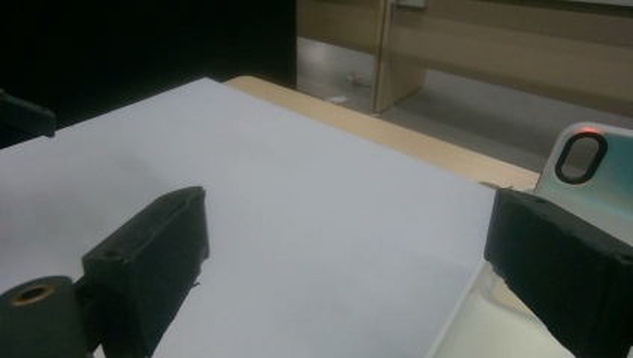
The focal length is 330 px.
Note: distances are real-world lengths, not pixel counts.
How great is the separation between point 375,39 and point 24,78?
1.45m

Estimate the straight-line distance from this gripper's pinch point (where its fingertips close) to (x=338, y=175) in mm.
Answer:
281

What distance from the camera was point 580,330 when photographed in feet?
0.22

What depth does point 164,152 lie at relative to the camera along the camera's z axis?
1.426ft

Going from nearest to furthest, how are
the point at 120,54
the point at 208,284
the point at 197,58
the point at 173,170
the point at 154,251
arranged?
the point at 154,251
the point at 208,284
the point at 173,170
the point at 120,54
the point at 197,58

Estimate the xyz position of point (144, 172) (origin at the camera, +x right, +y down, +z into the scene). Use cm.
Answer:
(-21.5, -0.9, 40.1)

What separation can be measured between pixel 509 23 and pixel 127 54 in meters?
1.45

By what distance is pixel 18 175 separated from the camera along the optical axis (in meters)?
0.40

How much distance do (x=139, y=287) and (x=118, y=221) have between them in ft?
1.06

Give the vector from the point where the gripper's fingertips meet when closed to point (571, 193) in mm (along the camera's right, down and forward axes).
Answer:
(148, 2, 86)

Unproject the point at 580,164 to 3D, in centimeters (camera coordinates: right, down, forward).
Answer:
(16.2, -0.9, 19.8)

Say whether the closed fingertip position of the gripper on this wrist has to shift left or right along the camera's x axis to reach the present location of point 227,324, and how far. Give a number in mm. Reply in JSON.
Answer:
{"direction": "left", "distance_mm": 77}

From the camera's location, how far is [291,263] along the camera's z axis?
29.1 cm

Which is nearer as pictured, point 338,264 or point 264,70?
point 338,264

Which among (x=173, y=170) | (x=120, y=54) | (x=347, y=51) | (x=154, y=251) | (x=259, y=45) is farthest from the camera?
(x=347, y=51)

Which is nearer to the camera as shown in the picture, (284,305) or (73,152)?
(284,305)

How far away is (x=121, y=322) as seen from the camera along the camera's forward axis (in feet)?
0.20

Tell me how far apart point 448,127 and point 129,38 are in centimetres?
153.8

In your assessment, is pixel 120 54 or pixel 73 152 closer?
pixel 73 152

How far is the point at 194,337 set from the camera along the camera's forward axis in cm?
23.9

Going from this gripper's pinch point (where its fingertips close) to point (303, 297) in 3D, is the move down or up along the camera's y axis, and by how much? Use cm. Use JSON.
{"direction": "down", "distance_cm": 9.0}

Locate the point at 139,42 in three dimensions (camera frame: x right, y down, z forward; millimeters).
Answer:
(-600, -464, 1090)

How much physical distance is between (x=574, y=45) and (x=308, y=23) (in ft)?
4.25

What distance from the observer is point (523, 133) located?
68.40 inches

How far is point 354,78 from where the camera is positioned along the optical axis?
90.79 inches

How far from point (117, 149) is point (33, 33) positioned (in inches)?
28.47

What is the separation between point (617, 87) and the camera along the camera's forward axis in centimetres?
120.6
